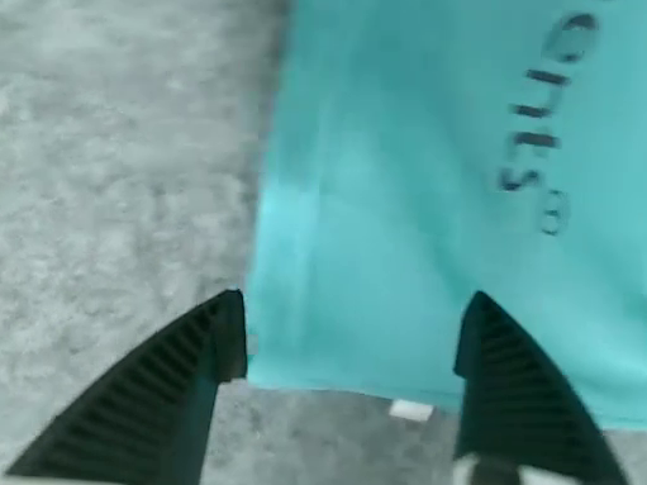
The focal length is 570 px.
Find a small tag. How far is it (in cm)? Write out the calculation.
Position in the image: (412, 412)
Endpoints: (391, 406), (431, 415)
Apparent size = sqrt((431 - 391)^2 + (415 - 406)^2) = 41 px
True size: about 1.5 cm
Depth = focal length * true size / apparent size = 570 * 1.5 / 41 = 20.9 cm
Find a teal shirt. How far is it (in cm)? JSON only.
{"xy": [443, 137], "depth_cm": 15.6}
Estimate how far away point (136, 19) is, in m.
0.145
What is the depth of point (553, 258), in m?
0.163
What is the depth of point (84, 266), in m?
0.176
